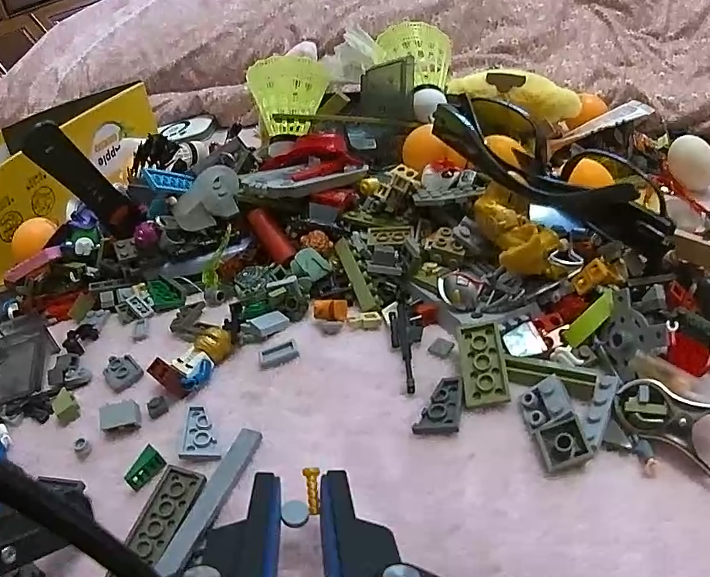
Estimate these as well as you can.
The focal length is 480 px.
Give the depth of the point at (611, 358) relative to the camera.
160 millimeters
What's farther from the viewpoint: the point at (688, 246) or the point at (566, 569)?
the point at (688, 246)
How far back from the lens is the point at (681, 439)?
125 millimeters
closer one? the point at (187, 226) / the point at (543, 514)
the point at (543, 514)
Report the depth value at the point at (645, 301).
162 millimeters
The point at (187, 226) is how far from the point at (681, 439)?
252 millimeters
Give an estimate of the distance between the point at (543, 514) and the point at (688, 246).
143 millimeters
